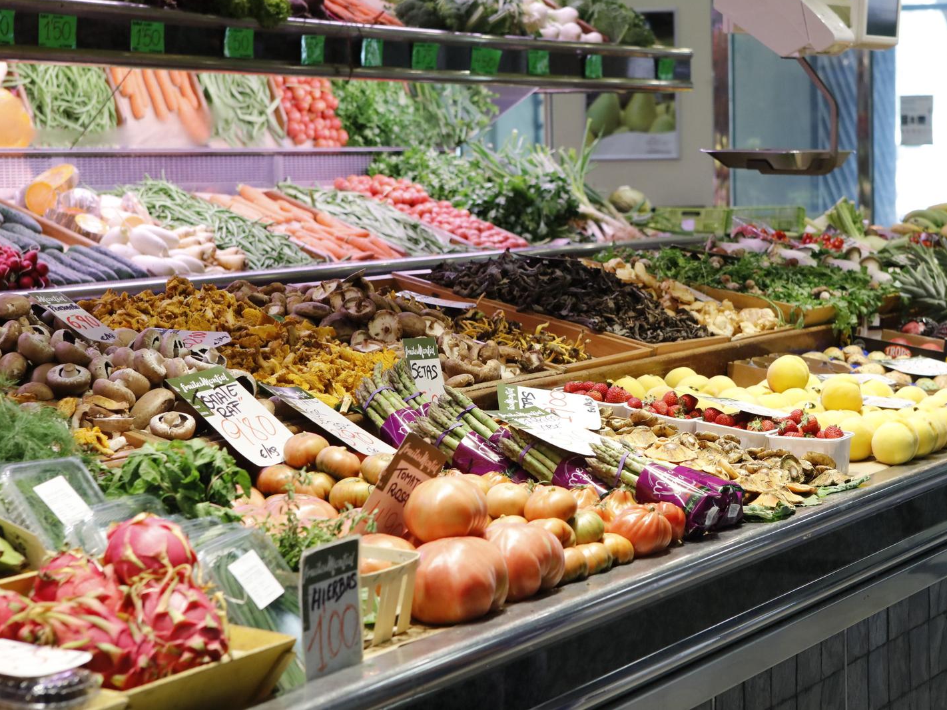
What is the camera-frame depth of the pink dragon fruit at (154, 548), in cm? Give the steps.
Edge pixels: (102, 562), (186, 537)
Actual size across the line of sight ≈ 13.5 cm
Size in the image = √((186 - 102)² + (562 - 537)²) = 88 px
Focal length ≈ 1290 px
Distance from the camera = focal length × actual size / size in the image = 1290 × 13.5 / 88 = 197.9 cm
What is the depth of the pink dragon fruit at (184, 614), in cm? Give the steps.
Edge pixels: (165, 571), (199, 666)
Actual size across the line of sight ≈ 14.1 cm
Size in the image = √((199 - 165)² + (666 - 571)²) = 101 px
Distance from the camera = focal length × actual size / size in the image = 1290 × 14.1 / 101 = 180.1 cm
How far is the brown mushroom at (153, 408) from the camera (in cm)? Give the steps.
Edge pixels: (132, 423), (173, 392)
Actual size across the line of sight ≈ 12.0 cm
Size in the image = √((173 - 132)² + (423 - 392)²) = 51 px
Distance from the camera = focal length × actual size / size in the image = 1290 × 12.0 / 51 = 303.5 cm
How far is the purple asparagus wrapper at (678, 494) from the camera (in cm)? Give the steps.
Edge pixels: (635, 484), (718, 522)
Actual size across the line of sight ≈ 19.8 cm
Size in the image = √((718 - 635)² + (522 - 484)²) = 91 px
Distance from the camera = focal length × actual size / size in the image = 1290 × 19.8 / 91 = 280.7 cm
